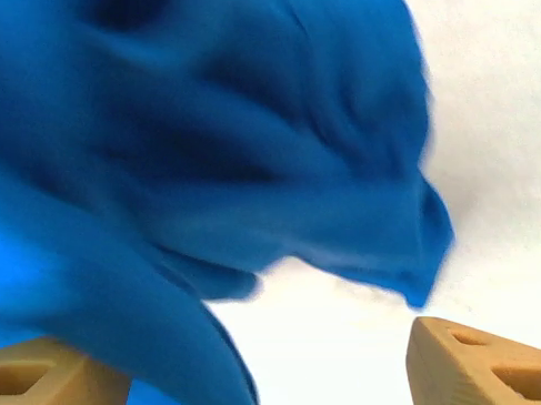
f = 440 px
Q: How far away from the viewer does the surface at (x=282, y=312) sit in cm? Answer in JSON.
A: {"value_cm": 29.1}
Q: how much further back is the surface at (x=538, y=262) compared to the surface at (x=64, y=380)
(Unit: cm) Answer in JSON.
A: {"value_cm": 14.0}
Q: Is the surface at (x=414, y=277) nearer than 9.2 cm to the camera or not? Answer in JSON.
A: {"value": false}
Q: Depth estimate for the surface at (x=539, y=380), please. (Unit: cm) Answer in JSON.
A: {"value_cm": 7.3}
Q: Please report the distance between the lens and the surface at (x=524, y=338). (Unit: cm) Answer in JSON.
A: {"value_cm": 20.6}
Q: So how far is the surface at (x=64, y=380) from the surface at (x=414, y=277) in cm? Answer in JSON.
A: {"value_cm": 17.8}
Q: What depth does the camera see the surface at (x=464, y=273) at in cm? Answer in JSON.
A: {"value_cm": 22.7}
